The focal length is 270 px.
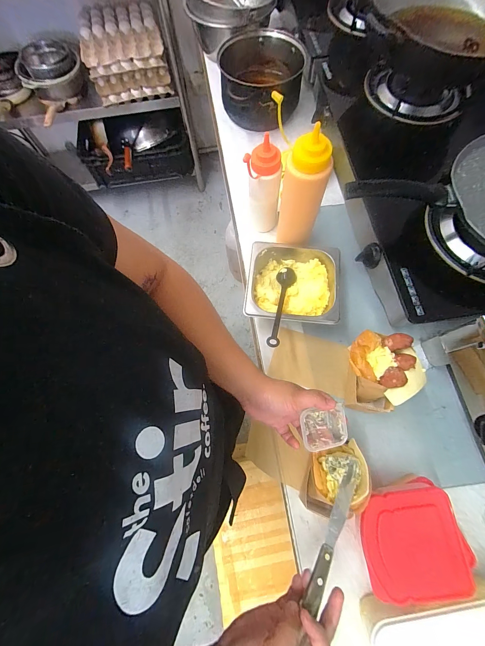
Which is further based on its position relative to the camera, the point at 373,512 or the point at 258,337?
the point at 258,337

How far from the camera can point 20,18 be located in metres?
0.899

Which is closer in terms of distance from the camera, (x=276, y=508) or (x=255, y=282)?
(x=255, y=282)

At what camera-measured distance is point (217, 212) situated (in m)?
1.576

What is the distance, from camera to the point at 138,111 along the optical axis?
116.1 centimetres

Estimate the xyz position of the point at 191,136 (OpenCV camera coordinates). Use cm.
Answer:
(-25.0, -92.4, 132.3)

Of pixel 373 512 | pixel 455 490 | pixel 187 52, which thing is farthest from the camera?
pixel 187 52

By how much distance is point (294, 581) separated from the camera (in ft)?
1.035

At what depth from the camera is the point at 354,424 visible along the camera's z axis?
47.1cm

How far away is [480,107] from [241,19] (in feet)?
2.057

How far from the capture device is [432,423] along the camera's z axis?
1.553 ft

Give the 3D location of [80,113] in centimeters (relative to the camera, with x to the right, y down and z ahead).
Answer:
(-70.3, -90.9, 115.9)

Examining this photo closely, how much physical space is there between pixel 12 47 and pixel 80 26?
10.61 inches

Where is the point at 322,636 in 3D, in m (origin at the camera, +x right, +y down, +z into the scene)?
(0.081, 0.316, 0.270)

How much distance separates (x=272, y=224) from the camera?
1.973 ft

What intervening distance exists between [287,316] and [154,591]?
39.6 cm

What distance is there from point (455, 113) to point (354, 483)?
78.3 centimetres

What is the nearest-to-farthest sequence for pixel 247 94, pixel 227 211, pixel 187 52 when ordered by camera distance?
pixel 247 94
pixel 187 52
pixel 227 211

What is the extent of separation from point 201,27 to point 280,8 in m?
0.289

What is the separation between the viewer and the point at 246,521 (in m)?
0.712

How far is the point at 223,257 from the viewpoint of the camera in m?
1.481

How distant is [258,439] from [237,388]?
0.211 m

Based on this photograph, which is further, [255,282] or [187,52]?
[187,52]
